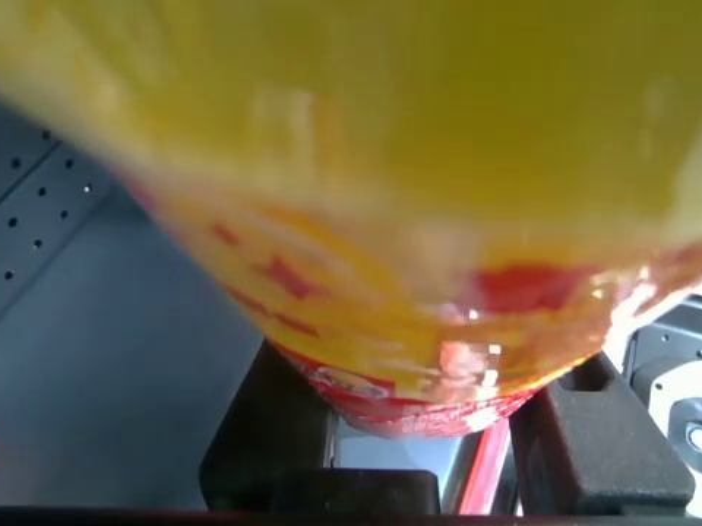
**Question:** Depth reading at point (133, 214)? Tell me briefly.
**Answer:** 335 millimeters, roughly.

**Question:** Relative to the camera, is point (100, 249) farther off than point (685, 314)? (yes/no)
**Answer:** no

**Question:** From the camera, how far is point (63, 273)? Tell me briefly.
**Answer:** Looks like 306 millimeters.

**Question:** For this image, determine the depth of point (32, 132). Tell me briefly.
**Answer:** Roughly 283 millimeters from the viewpoint.

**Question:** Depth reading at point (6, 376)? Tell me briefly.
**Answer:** Roughly 270 millimeters from the viewpoint.

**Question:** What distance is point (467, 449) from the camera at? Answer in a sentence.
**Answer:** The camera is 238 millimeters from point (467, 449).

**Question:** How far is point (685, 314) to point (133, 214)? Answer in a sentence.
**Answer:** The distance is about 448 millimeters.

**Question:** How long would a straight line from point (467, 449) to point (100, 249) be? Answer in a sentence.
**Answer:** The distance is about 257 millimeters.

